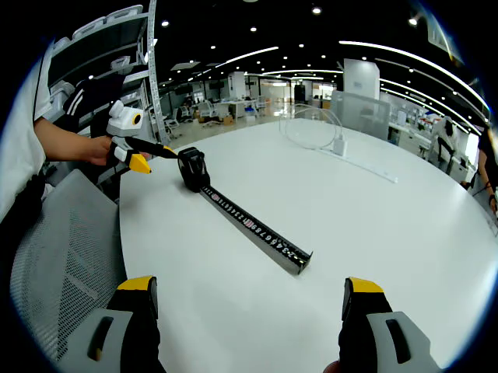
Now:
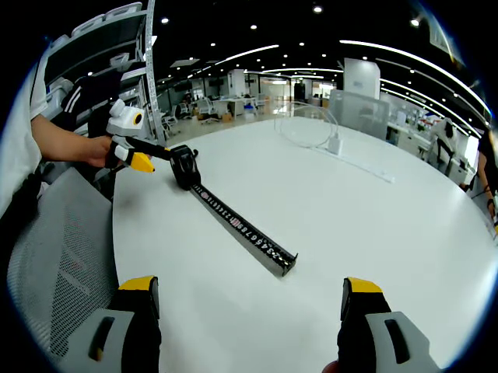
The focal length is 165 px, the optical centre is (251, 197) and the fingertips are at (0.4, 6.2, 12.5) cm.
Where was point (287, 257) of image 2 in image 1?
[302, 255]
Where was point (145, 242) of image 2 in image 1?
[148, 242]
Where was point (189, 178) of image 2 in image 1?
[198, 180]
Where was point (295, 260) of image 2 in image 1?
[309, 259]
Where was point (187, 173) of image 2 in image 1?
[197, 175]
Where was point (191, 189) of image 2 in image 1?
[201, 192]
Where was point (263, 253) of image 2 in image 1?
[278, 253]
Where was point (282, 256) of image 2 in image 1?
[297, 254]
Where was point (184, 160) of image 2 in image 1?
[194, 162]
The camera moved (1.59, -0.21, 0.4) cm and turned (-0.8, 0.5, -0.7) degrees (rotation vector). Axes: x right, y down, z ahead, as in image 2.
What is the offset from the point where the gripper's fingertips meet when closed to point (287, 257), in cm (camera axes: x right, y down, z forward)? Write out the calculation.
Same point in image 1: (302, 255)
Lens distortion: too large to triangulate
Depth: about 17.9 cm
Right of the camera: about 4.1 cm
Down from the camera: about 6.9 cm
From the fingertips = (right, down, depth) - fingertips = (4.1, 6.9, 17.9) - (0.4, 6.2, 12.5) = (3.7, 0.7, 5.4) cm
Is that point where the fingertips would close? no
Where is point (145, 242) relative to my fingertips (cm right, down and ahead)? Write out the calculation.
Same point in image 1: (148, 242)
Lens distortion: too large to triangulate
Depth: about 21.9 cm
Right of the camera: about -17.0 cm
Down from the camera: about 7.1 cm
From the fingertips = (right, down, depth) - fingertips = (-17.0, 7.1, 21.9) - (0.4, 6.2, 12.5) = (-17.4, 0.9, 9.4) cm
Is that point where the fingertips would close? no
